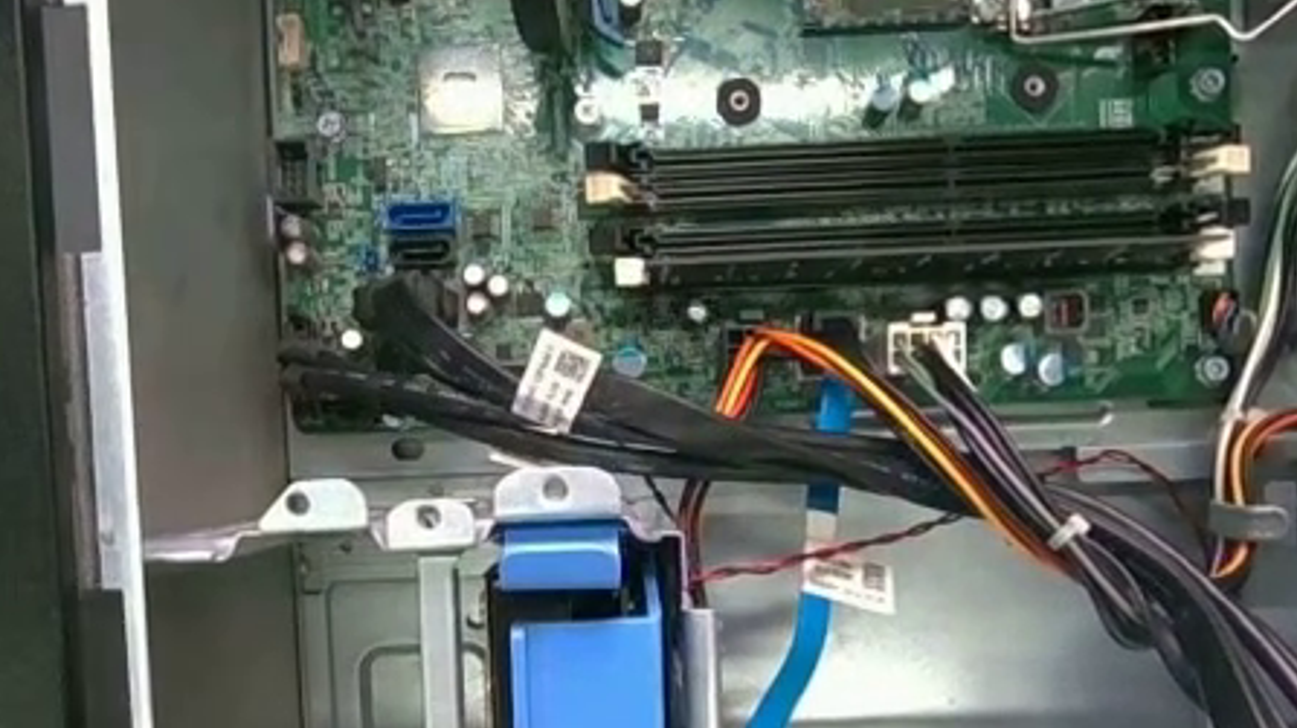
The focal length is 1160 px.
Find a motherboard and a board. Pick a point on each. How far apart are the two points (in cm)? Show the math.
Motherboard: at (657, 85), depth ≈ 29.4 cm
Board: at (413, 94), depth ≈ 29.6 cm
Gap in the image plane ≈ 6.3 cm
Depth gap = 29.6 − 29.4 = 0.2 cm
Straight-line distance = √(gap in the image plane² + depth gap²) = √(6.3² + 0.2²) = 6.3 cm
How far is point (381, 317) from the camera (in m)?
0.251
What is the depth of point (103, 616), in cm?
15.2
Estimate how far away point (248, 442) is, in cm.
26.0
